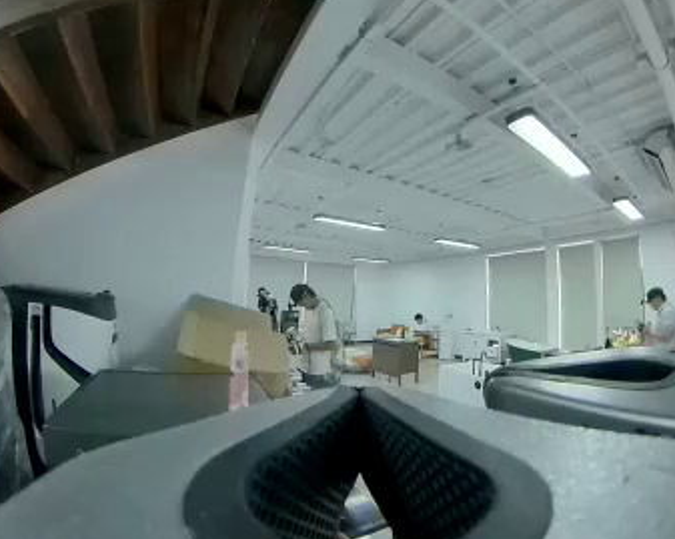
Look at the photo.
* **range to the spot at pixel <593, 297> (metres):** 4.34
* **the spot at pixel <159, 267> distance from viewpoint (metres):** 1.82
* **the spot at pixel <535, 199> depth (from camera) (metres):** 3.56
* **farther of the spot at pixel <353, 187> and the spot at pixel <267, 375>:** spot at pixel <353, 187>
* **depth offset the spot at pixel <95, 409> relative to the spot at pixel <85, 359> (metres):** -0.56
